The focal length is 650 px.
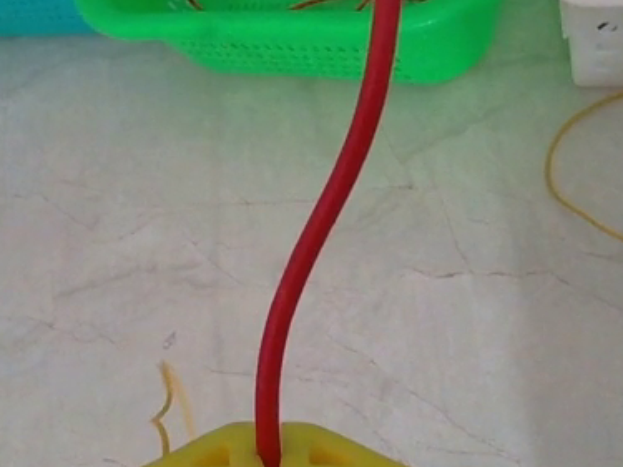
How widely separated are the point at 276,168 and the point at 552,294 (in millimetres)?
167

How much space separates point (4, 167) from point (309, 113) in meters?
0.244

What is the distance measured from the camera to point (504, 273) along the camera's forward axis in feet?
1.049

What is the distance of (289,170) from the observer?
0.384 m

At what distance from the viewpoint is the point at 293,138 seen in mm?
392

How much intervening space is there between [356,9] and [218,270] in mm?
183

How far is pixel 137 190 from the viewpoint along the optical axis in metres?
0.419

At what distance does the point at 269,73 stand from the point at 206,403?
0.660 ft

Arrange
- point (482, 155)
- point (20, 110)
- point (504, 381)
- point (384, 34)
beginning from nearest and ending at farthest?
point (384, 34) < point (504, 381) < point (482, 155) < point (20, 110)

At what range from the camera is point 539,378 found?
0.976ft

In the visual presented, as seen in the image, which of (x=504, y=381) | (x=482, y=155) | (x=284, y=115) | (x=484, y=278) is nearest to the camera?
(x=504, y=381)

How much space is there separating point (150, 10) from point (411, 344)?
0.257 meters

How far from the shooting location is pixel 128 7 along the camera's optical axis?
0.379 m

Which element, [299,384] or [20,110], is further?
[20,110]

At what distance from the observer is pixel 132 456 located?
1.144 ft

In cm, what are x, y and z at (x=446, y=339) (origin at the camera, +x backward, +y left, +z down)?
(-31.7, -6.3, 5.0)

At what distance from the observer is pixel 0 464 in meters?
0.374

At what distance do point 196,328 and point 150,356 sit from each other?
3.2 cm

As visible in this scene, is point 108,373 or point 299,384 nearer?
point 299,384

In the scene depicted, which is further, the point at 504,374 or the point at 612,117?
the point at 612,117

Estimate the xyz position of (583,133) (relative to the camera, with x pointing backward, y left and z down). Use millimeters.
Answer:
(-333, -135, -50)

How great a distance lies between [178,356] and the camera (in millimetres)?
362

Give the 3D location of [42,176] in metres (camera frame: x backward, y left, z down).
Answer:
(-0.455, 0.194, -0.041)
